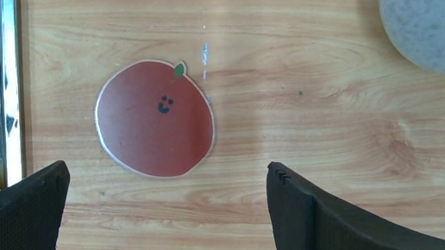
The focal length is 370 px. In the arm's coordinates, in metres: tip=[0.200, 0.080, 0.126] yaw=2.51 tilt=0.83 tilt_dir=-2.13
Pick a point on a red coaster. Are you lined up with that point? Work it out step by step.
Red coaster: at (155, 120)
Where the gripper would land, going straight down: (188, 144)
Error right in the picture ≈ -0.024 m
Error up in the picture ≈ 0.017 m
Picture right, in the arm's axes = (cos(yaw), sin(yaw)) = (cos(2.51), sin(2.51)) = (-0.807, 0.590)
Picture up, in the arm's axes = (-sin(yaw), cos(yaw)) = (-0.590, -0.807)
Move = error right · picture right + error up · picture up = -0.024 · (-0.807, 0.590) + 0.017 · (-0.590, -0.807) = (0.009, -0.028) m
New position = tip + move = (0.200, 0.080) + (0.009, -0.028) = (0.209, 0.052) m
Distance to move = √(0.009² + (-0.028)²) = 0.029 m
Lined up (within 0.02 m)? 0.029 ≥ 0.02, so no
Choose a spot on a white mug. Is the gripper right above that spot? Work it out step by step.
White mug: at (441, 6)
Where the gripper would land, going straight down: (188, 144)
Error right in the picture ≈ 0.127 m
Error up in the picture ≈ 0.075 m
Picture right, in the arm's axes = (cos(yaw), sin(yaw)) = (cos(2.51), sin(2.51)) = (-0.807, 0.590)
Picture up, in the arm's axes = (-sin(yaw), cos(yaw)) = (-0.590, -0.807)
Move = error right · picture right + error up · picture up = 0.127 · (-0.807, 0.590) + 0.075 · (-0.590, -0.807) = (-0.147, 0.014) m
New position = tip + move = (0.200, 0.080) + (-0.147, 0.014) = (0.053, 0.094) m
Distance to move = √((-0.147)² + 0.014²) = 0.148 m
Lined up (within 0.02 m)? 0.148 ≥ 0.02, so no
